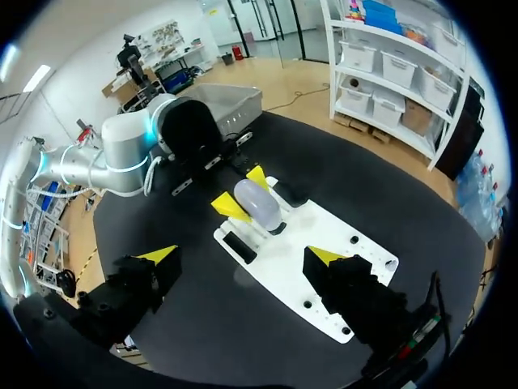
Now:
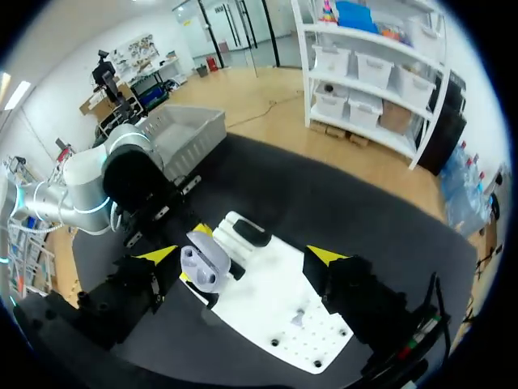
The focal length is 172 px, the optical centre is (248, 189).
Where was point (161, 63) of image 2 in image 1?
[186, 50]
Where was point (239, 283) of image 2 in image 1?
[275, 241]
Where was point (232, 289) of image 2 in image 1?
[269, 248]
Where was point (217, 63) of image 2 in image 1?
[242, 52]
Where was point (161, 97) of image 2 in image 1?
[185, 83]
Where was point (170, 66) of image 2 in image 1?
[195, 52]
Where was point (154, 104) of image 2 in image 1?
[179, 88]
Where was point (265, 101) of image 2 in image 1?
[290, 91]
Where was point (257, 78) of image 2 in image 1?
[283, 69]
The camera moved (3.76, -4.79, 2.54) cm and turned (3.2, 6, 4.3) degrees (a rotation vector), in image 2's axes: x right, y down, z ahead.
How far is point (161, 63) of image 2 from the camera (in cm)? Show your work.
Match in image 1: (186, 50)
Lens distortion: too large to triangulate
Depth by eye ≈ 296.2 cm
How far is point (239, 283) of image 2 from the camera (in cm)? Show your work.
Match in image 1: (275, 241)
Lens distortion: too large to triangulate
Depth by eye ≈ 23.6 cm
